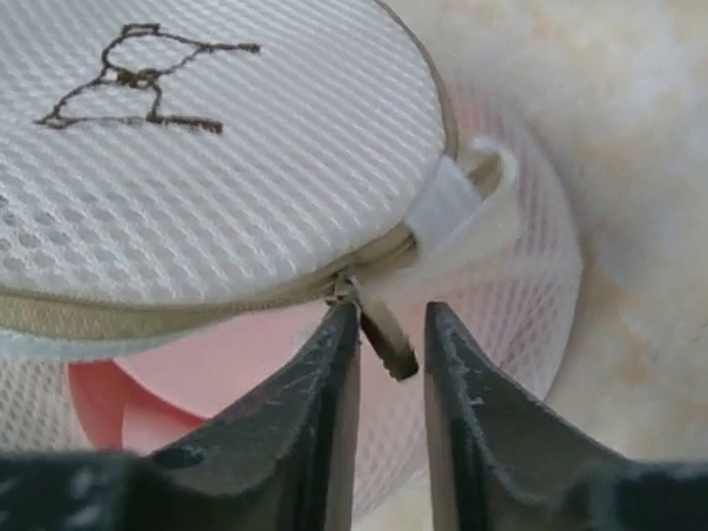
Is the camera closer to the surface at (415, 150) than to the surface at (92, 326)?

no

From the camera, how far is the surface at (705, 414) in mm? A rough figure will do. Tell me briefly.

I'd estimate 223 millimeters.

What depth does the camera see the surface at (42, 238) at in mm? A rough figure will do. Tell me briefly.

The camera is 132 millimeters from the surface at (42, 238).

